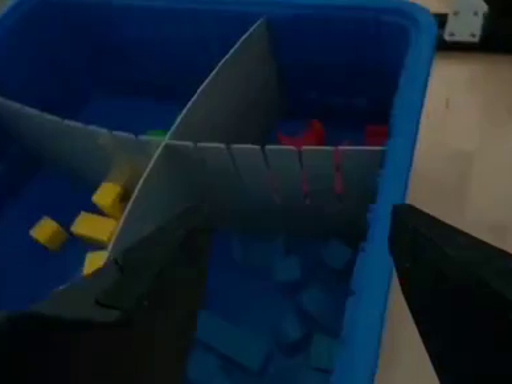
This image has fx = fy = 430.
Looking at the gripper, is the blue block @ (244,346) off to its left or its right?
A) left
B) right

A

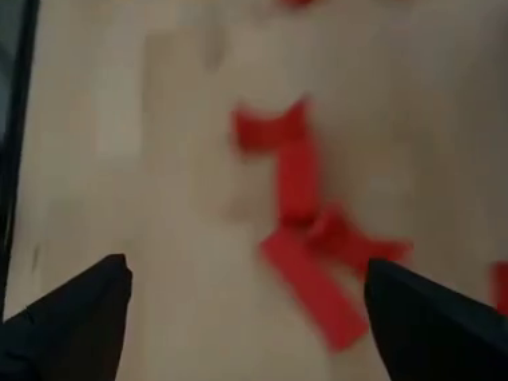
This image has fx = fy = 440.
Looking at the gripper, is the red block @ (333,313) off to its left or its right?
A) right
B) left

A

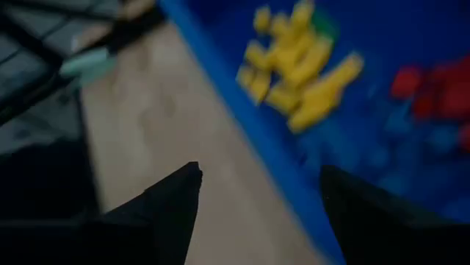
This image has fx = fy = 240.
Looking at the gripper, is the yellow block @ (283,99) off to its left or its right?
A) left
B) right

B

